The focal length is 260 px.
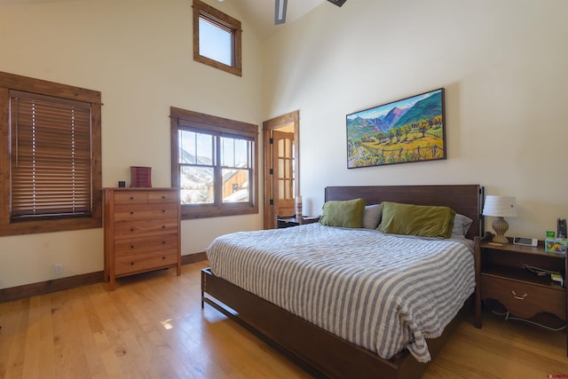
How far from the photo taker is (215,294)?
232cm

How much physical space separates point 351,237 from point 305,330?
1150 mm

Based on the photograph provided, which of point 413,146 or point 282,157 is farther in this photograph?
point 282,157

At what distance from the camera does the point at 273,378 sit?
1.53 meters

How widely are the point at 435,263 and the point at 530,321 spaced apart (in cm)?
115

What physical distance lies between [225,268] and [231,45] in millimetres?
4133

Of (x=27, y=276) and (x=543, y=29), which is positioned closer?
(x=543, y=29)

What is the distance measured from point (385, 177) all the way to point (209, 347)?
261cm

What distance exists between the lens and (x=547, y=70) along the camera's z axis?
2.18 meters

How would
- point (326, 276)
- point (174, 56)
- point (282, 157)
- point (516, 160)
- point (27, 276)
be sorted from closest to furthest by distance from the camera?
point (326, 276) → point (516, 160) → point (27, 276) → point (174, 56) → point (282, 157)

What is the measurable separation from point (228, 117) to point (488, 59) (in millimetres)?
3532

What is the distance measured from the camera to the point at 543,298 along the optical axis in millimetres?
1829

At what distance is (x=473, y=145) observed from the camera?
8.42ft

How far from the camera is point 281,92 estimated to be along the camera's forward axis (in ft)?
15.2

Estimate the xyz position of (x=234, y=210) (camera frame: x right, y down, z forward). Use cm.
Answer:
(-87, 38, 456)

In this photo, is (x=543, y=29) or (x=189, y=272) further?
(x=189, y=272)

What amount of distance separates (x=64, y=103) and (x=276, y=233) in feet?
9.41

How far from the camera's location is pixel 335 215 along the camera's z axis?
319 cm

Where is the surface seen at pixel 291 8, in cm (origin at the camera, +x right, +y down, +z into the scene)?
(12, -291, 414)

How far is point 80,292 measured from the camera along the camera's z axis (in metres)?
2.87

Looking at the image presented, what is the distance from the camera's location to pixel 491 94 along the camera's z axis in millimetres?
2459

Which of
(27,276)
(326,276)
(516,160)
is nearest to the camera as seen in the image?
(326,276)

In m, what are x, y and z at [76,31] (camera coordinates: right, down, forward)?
(-2.45, -1.87, 3.05)
